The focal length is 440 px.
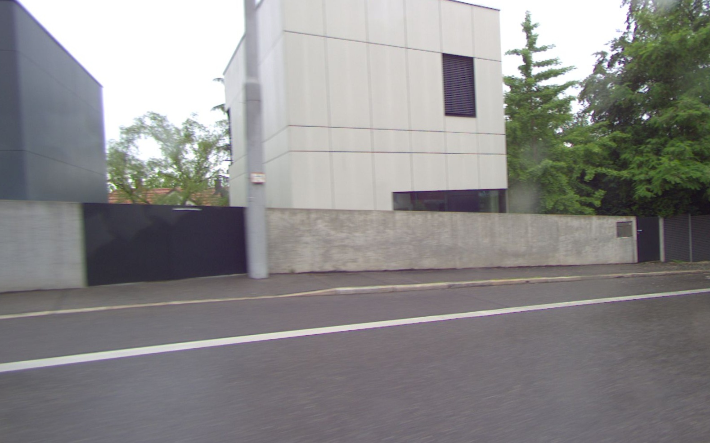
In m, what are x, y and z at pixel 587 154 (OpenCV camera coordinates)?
(8.77, -2.44, 16.15)

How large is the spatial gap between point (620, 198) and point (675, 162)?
2.36 m

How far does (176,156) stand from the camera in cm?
2667

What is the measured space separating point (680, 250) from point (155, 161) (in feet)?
82.5

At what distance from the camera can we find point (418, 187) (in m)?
12.6

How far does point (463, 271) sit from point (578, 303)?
3.01 m

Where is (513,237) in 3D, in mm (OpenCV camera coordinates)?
(4391, 424, 11986)

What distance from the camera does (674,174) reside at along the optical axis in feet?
45.0

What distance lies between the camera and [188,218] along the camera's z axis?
855 cm

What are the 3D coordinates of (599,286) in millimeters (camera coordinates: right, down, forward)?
(5193, 1326, 9068)

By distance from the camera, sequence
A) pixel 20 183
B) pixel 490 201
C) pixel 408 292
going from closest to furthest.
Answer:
pixel 408 292 → pixel 20 183 → pixel 490 201

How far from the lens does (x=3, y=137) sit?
1011 centimetres

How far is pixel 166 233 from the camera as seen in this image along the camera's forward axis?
836 centimetres

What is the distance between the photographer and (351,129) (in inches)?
463

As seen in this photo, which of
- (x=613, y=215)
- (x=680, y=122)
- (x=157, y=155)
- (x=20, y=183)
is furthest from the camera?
(x=157, y=155)

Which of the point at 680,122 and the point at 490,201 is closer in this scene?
the point at 680,122

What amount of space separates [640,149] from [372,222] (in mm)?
11334

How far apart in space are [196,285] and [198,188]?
18.6m

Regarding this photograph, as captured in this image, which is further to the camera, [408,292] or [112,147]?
[112,147]

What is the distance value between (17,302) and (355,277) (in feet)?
17.8

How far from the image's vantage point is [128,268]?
806 centimetres

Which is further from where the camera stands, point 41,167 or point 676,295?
point 41,167

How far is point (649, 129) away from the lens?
51.6 feet
